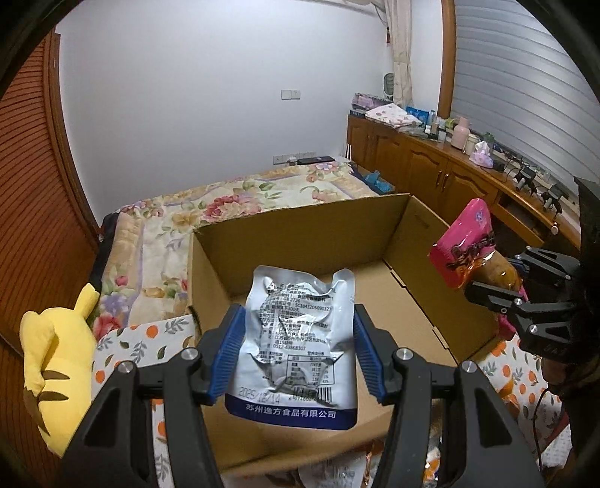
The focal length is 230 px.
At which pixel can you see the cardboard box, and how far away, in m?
(300, 229), 0.286 m

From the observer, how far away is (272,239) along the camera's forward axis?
280 mm

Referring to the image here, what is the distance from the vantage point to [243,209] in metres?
1.011

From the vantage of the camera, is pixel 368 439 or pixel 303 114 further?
pixel 303 114

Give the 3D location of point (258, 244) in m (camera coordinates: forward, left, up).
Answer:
(0.278, 0.048, 0.006)

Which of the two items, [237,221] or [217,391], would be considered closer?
[217,391]

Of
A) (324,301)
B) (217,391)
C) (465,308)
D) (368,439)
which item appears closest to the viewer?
(217,391)

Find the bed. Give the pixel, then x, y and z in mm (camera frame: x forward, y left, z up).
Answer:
(244, 195), at (1096, 266, 263)

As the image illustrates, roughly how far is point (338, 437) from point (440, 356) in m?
0.169

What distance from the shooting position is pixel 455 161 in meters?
1.074

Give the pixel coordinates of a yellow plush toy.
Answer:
[56, 357]

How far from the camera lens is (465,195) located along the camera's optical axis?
1.083m

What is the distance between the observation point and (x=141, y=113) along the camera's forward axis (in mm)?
1208

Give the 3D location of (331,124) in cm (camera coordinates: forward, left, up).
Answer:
(192.8, -30.9, 116.5)

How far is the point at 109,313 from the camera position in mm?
461

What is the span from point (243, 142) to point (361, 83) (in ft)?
4.144

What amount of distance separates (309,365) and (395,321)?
236 mm

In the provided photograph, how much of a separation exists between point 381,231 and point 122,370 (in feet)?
1.129

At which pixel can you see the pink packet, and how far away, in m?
(469, 244), 0.135 m

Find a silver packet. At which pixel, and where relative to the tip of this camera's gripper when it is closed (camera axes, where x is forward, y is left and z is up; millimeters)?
[296, 338], offset (-25, 0, -8)

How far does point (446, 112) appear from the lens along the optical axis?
4.319 feet

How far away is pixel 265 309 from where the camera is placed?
0.398 feet
